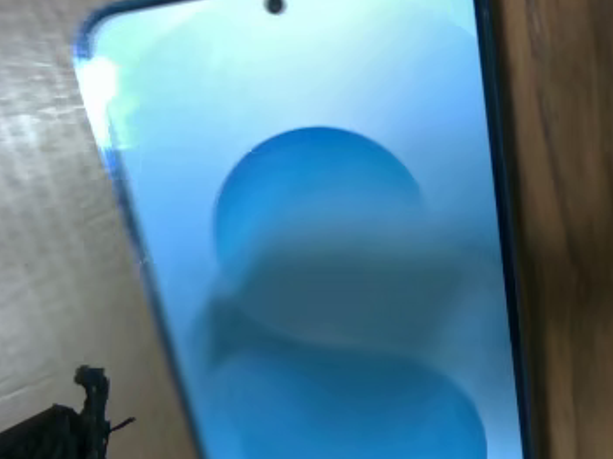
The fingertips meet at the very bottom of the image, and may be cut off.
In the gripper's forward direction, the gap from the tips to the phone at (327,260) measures 1.3 inches.
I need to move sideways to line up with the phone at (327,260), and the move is 0.3 inches left.
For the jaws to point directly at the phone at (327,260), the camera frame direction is up.
